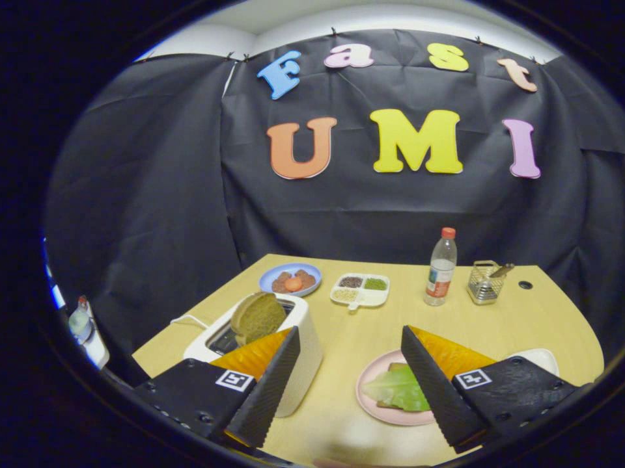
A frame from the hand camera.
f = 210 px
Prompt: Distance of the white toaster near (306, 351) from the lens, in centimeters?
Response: 27 centimeters

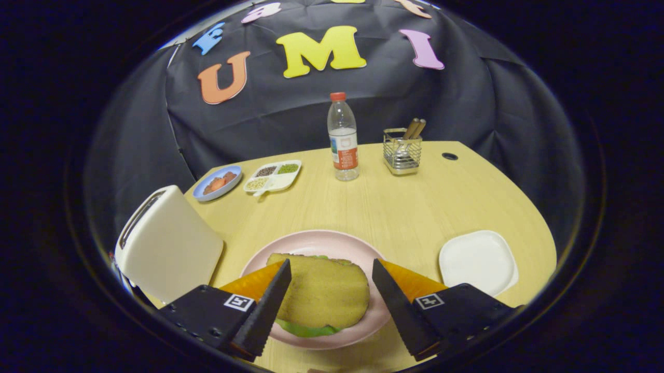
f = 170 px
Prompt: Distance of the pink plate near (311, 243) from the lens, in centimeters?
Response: 24 centimeters

